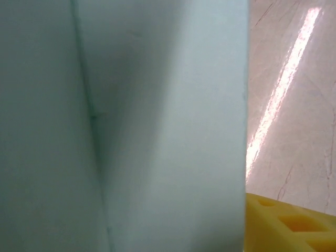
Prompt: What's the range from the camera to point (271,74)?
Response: Looking through the camera, point (271,74) is about 5.8 in away.

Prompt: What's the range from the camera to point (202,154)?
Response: Looking through the camera, point (202,154) is about 1.6 in away.

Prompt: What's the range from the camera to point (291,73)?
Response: Looking through the camera, point (291,73) is about 5.8 in away.

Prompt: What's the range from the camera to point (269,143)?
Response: Looking through the camera, point (269,143) is about 6.3 in away.

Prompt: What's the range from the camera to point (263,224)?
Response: Looking through the camera, point (263,224) is about 2.7 in away.

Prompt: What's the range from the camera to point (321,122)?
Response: Looking through the camera, point (321,122) is about 6.1 in away.

